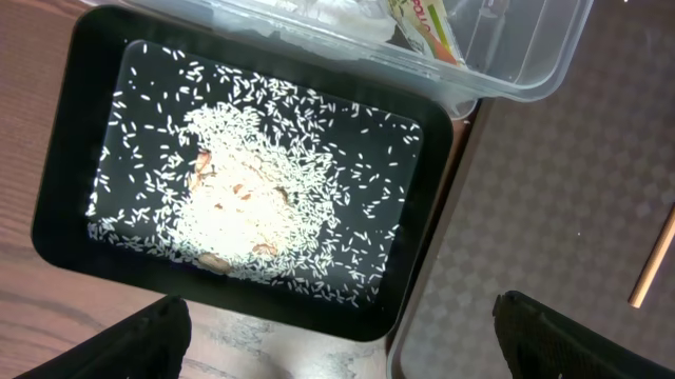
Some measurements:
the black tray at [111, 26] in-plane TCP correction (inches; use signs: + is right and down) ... (-6.4, -2.8)
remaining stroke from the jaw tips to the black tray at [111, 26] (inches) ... 7.8
